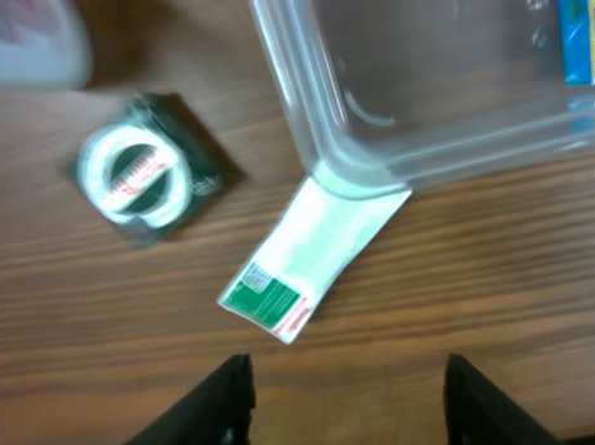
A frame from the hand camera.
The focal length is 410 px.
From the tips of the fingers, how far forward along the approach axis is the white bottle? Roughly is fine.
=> 0.12 metres
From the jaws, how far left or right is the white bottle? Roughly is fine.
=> left: 0.15 metres
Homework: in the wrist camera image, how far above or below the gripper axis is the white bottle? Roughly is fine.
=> up: 0.07 metres
